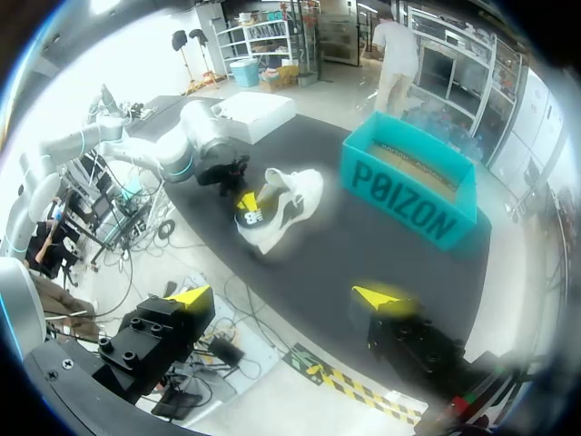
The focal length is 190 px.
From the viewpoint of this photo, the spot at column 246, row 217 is 41.8 centimeters away.
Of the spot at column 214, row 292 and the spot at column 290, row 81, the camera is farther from the spot at column 290, row 81.
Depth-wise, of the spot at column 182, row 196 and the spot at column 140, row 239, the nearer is the spot at column 182, row 196.
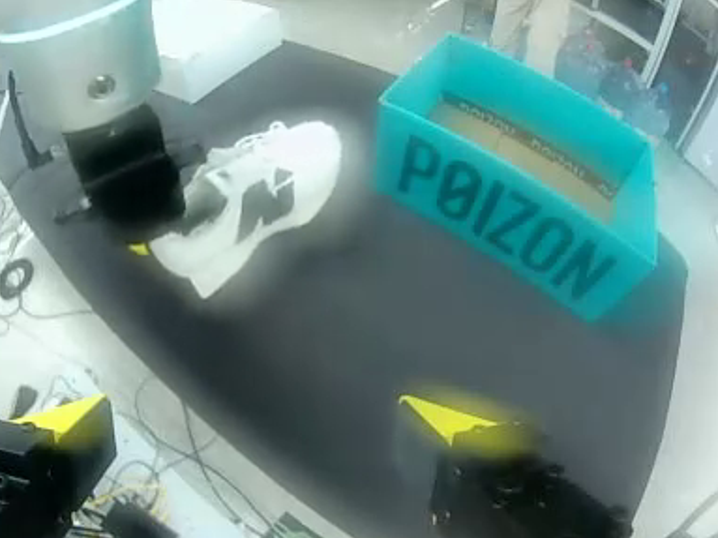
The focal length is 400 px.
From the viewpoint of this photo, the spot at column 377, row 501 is 37.9 centimeters away.
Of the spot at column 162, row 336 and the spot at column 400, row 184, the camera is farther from the spot at column 400, row 184.
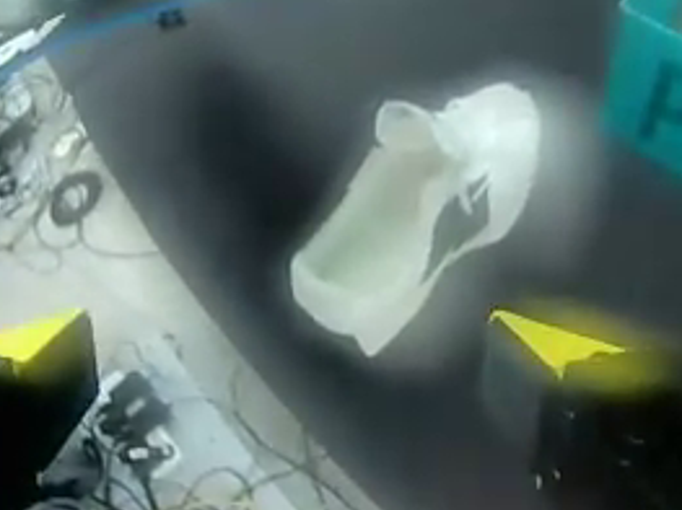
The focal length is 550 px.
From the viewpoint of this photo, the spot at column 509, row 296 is 46.1 centimeters away.
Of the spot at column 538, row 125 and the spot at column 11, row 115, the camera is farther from the spot at column 11, row 115.
